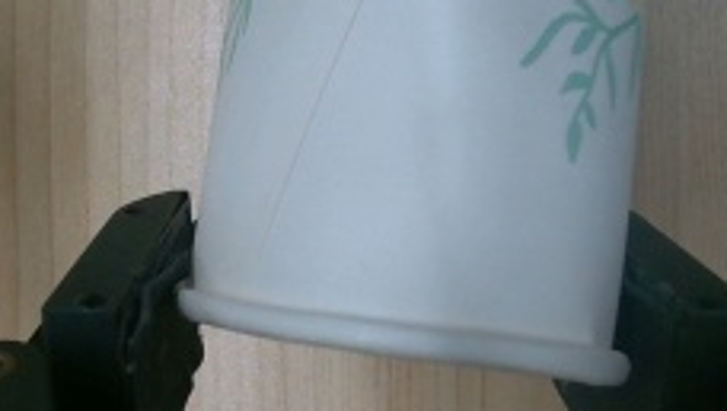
What distance is point x=374, y=262 from the camera at? A rough figure will do. -> 7 cm
What distance is point x=138, y=224 from the camera at? A rough figure will do. -> 9 cm
What distance is point x=196, y=160 from the camera at? A rough figure will do. -> 18 cm
What distance is point x=422, y=221 from the camera at? A rough figure will do. -> 7 cm
What distance is point x=135, y=380 from the camera at? A rough figure will do. -> 7 cm
What distance is point x=396, y=65 from the camera at? A rough figure will do. -> 7 cm
Is the separation between point x=454, y=58 and the camera under 4 cm? -> no
Could you work out the distance between point x=135, y=380 and point x=196, y=160? A rough figure will do. -> 11 cm
